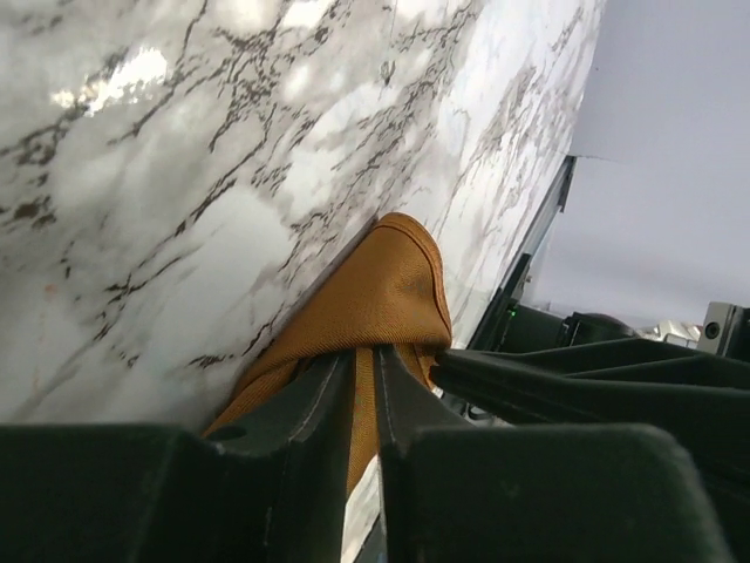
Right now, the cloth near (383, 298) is 0.024m from the gripper tips.
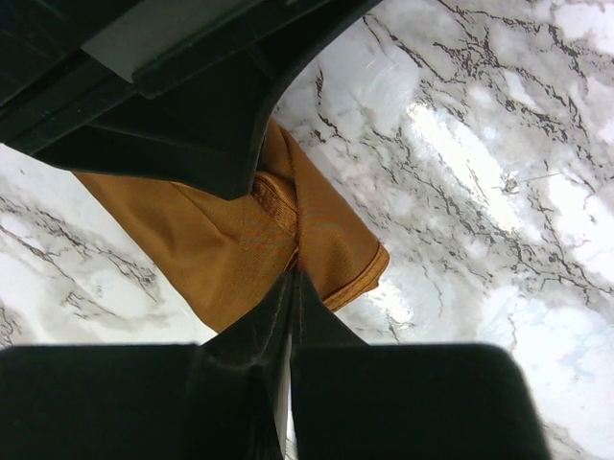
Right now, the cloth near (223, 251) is 0.037m from the gripper tips.
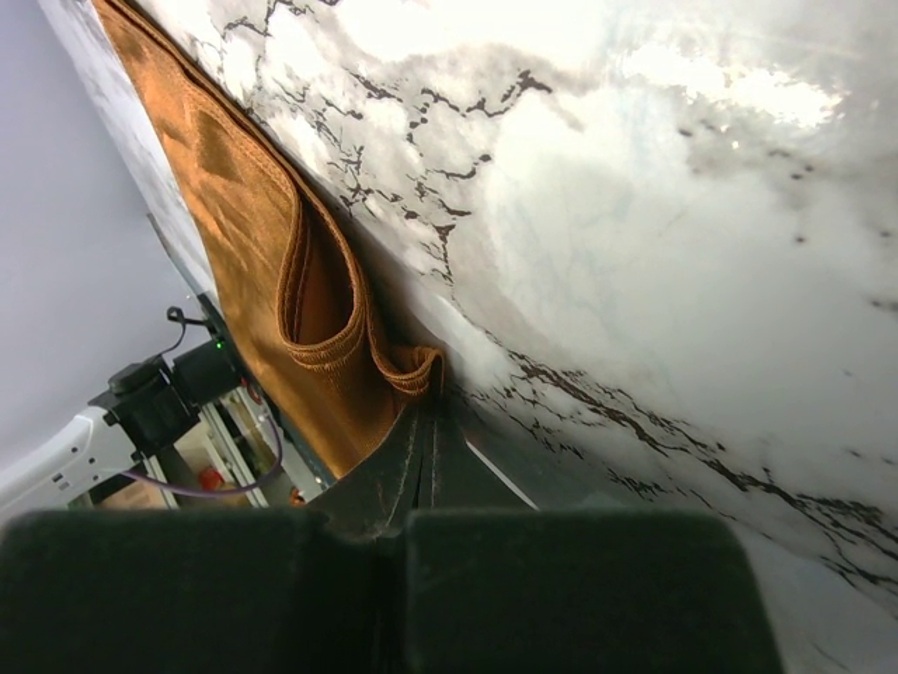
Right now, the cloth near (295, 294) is 0.052m from the gripper tips.
